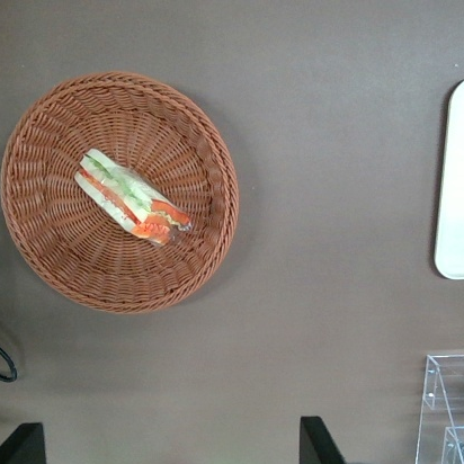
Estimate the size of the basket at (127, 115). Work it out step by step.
Physical size ≈ 29.2 cm
Opposite edges: (119, 72), (119, 312)
Apparent size = 312 - 72 = 240 px
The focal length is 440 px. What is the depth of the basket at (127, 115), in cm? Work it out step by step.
Distance from the camera = focal length × physical size / apparent size = 440 × 29.2 / 240 = 53.5 cm
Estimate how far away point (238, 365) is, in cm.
66.1
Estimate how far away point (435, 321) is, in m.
0.64
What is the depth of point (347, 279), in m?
0.62
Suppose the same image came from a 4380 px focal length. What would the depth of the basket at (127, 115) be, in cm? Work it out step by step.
Distance from the camera = focal length × physical size / apparent size = 4380 × 29.2 / 240 = 532.9 cm
